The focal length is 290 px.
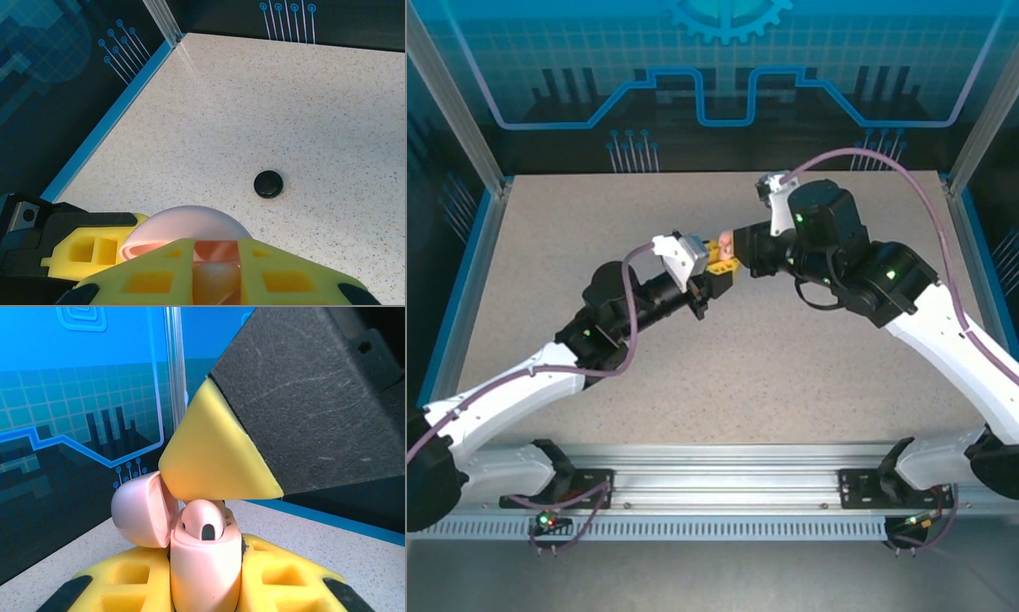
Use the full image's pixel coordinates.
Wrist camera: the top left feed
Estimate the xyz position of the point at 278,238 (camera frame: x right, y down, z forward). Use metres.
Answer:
(0.117, 0.132, 0.444)

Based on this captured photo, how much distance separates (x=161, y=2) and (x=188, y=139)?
0.43m

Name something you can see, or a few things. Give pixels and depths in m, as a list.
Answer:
- round black case (268, 184): 0.475 m
- speckled table (329, 114): 0.519 m
- corner post (152, 2): 0.777 m
- blue strip (99, 135): 0.753 m

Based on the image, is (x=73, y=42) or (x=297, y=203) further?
(x=73, y=42)

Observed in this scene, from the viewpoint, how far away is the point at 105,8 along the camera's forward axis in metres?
0.70

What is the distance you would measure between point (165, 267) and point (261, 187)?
41.9 centimetres

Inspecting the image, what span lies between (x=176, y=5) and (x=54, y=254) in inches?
31.26

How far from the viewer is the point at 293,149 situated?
512mm

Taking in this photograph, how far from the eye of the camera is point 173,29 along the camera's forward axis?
851 mm

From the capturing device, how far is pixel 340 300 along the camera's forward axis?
5.6 cm

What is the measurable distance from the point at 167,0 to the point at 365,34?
515 mm

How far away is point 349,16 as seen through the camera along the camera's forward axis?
533 mm

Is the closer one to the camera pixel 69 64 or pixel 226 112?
pixel 226 112

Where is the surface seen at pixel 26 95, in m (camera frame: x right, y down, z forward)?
(-0.381, -0.124, 0.628)

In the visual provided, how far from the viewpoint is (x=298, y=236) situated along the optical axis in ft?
1.42

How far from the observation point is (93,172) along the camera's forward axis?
2.215 feet

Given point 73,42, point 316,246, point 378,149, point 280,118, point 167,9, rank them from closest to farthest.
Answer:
point 316,246 → point 378,149 → point 280,118 → point 73,42 → point 167,9

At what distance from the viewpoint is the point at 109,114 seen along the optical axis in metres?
0.78
